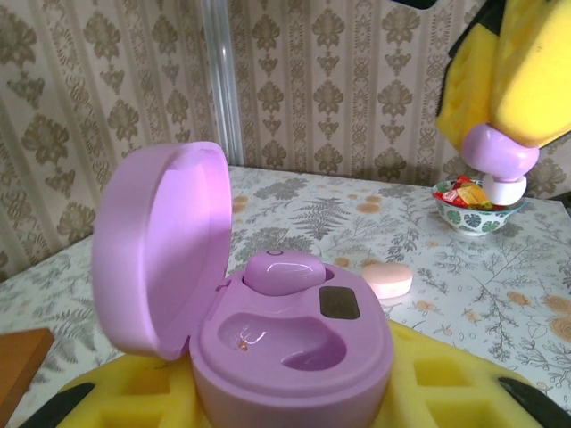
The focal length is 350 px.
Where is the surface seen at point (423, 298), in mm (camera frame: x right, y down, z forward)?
(152, 95, 391)

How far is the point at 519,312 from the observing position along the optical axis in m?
0.362

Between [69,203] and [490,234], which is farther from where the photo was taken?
[69,203]

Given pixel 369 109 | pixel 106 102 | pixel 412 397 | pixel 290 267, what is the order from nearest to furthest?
pixel 412 397 < pixel 290 267 < pixel 106 102 < pixel 369 109

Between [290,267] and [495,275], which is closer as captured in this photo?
[290,267]

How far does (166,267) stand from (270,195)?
2.013ft

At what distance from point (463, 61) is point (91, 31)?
23.52 inches

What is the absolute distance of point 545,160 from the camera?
628mm

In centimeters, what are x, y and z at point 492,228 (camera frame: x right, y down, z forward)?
(28.2, 2.0, 47.9)

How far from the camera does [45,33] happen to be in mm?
484

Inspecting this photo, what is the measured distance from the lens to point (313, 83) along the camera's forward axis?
751 millimetres

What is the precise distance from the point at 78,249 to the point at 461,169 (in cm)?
70.5

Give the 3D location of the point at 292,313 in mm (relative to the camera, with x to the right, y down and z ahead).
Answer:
(1, 21, 73)

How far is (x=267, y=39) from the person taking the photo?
75.4 cm

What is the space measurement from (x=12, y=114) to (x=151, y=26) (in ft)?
0.998

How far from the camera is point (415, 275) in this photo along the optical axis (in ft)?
1.411

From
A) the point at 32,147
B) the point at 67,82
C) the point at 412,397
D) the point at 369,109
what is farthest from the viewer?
the point at 369,109

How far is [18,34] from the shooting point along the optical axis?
45.6 cm

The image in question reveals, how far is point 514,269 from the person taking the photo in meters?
0.429

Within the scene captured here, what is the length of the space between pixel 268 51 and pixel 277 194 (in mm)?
333

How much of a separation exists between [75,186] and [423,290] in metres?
0.536

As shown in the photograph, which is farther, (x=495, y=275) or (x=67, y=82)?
(x=67, y=82)

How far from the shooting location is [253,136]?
87.2 cm
